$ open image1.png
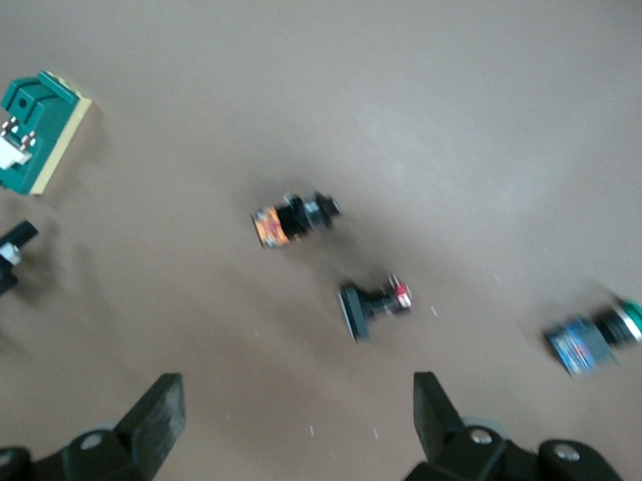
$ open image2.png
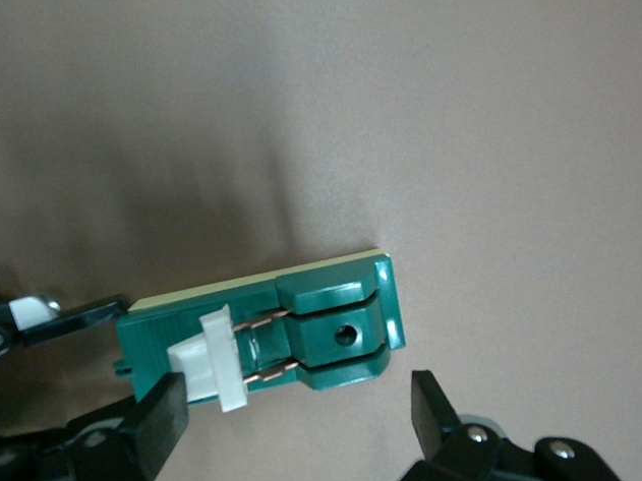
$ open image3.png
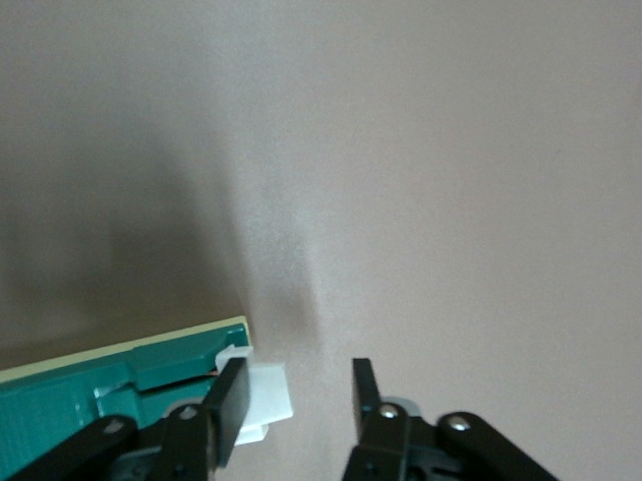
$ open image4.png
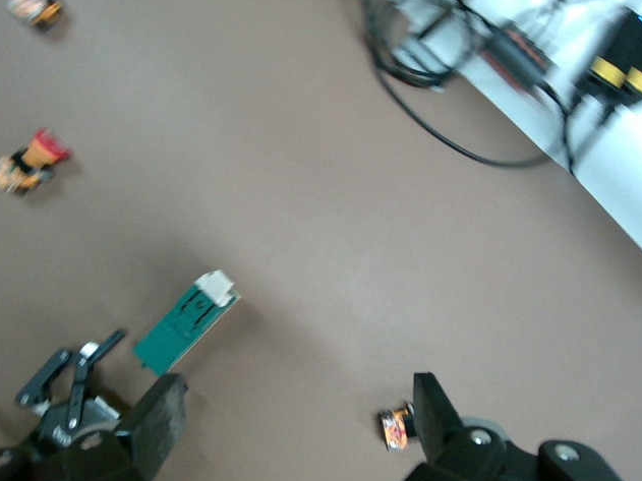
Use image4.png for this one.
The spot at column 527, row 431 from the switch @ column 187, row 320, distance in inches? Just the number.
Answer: 16.6
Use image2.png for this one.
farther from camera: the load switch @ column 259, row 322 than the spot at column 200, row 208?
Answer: no
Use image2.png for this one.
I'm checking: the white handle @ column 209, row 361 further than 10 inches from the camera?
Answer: no
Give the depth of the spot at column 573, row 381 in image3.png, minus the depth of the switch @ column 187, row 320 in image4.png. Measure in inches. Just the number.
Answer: -6.3
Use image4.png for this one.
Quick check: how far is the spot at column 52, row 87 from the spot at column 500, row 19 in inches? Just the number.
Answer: 22.0
